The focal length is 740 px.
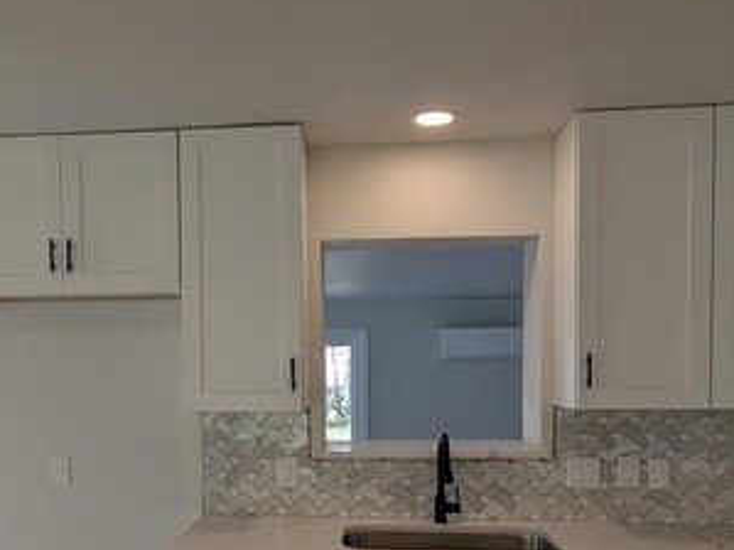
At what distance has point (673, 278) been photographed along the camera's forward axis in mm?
2766

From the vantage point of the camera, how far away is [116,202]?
9.15ft

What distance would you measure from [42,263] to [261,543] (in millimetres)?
1341

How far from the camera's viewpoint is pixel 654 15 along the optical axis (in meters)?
2.13

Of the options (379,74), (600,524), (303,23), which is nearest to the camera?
(303,23)

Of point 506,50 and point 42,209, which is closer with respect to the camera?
point 506,50

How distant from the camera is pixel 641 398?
107 inches

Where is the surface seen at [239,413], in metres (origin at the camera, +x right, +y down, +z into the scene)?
(-0.54, 0.59, 3.03)

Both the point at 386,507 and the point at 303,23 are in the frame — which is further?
the point at 386,507

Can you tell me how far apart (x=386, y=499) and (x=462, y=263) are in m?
3.29

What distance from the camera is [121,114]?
8.74 feet

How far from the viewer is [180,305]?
9.98 ft

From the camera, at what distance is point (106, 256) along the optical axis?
2.77m

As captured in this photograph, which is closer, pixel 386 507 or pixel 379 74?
pixel 379 74

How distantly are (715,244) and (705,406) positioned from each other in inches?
22.3

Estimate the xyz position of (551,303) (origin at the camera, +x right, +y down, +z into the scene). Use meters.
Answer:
(0.72, 0.13, 3.07)

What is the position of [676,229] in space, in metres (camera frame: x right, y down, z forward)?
(1.07, -0.13, 2.79)

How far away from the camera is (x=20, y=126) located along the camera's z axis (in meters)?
2.74

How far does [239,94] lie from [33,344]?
1446 mm

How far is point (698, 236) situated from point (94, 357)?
2375 mm

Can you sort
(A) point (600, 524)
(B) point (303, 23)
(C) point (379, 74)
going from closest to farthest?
1. (B) point (303, 23)
2. (C) point (379, 74)
3. (A) point (600, 524)

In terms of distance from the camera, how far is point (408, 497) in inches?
118

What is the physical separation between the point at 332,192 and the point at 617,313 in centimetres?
119
